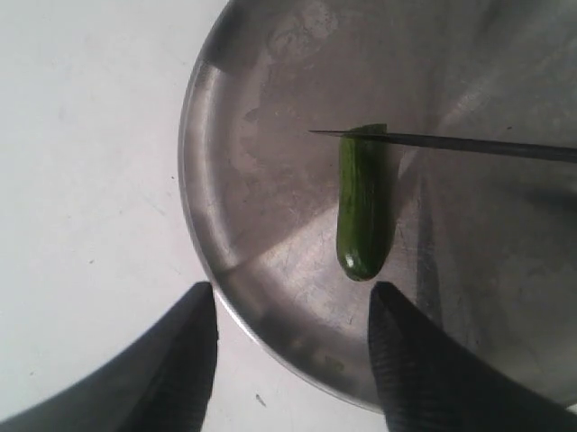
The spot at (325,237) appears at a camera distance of 0.234 m.
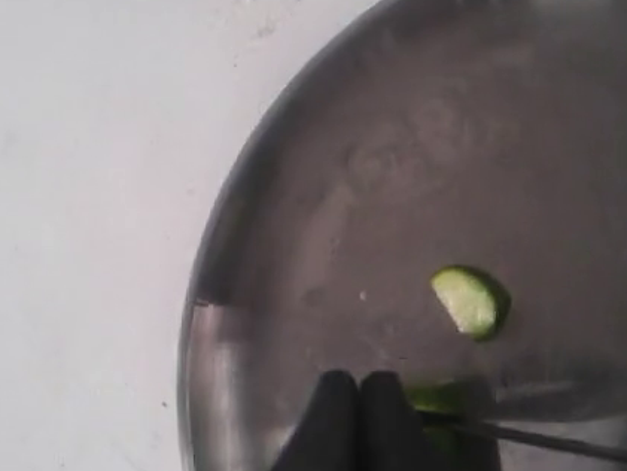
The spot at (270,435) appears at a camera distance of 0.221 m.
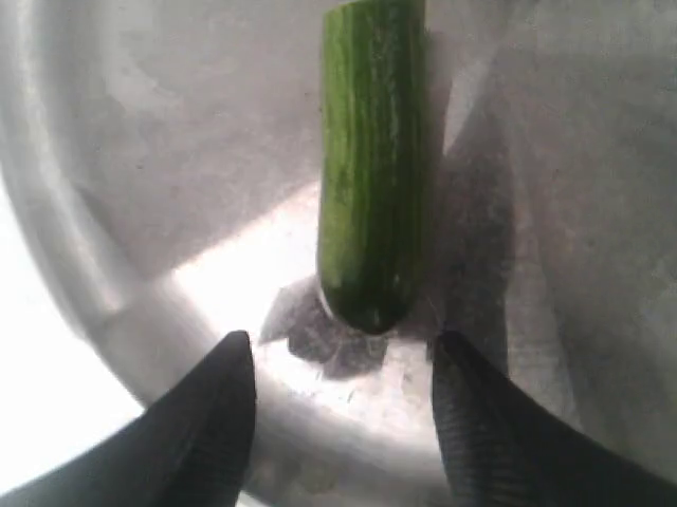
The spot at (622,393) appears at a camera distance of 0.124 m.
